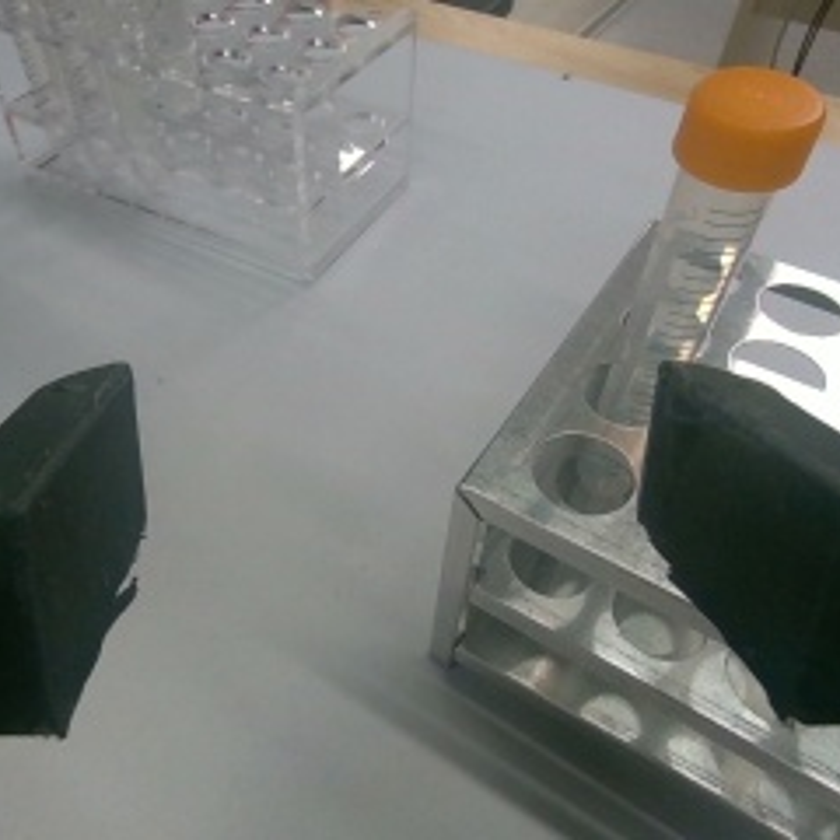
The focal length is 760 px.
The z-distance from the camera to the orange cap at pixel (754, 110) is 11.9 centimeters.
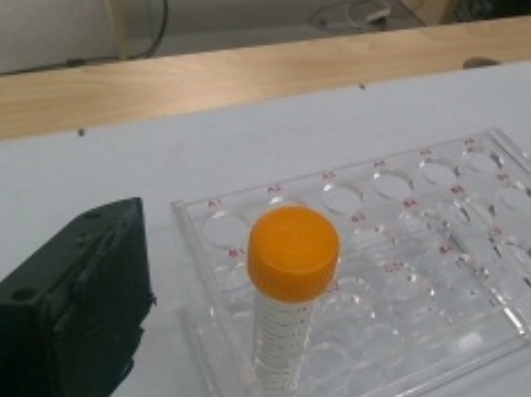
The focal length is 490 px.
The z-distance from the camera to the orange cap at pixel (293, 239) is 11.2 centimeters.
